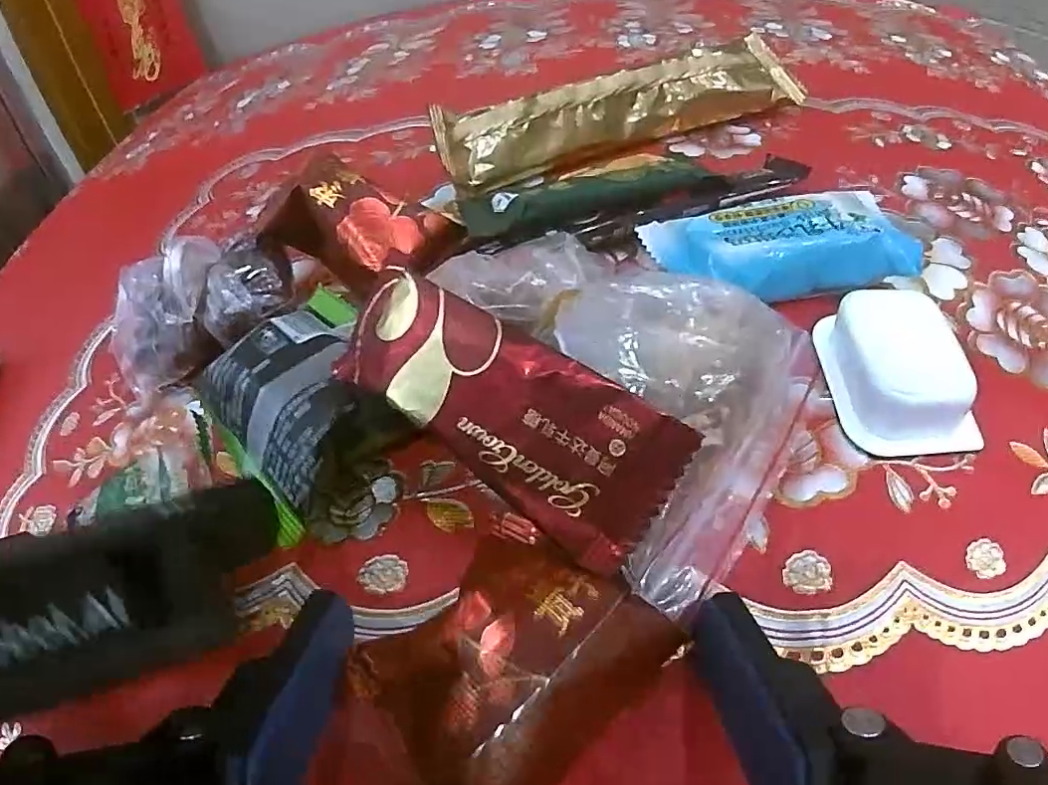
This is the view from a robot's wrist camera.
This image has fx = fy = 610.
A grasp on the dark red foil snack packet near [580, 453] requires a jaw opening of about 2.9 cm.
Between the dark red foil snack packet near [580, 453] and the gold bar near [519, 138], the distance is 16.5 cm.
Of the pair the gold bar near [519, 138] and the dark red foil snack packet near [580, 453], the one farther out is the gold bar.
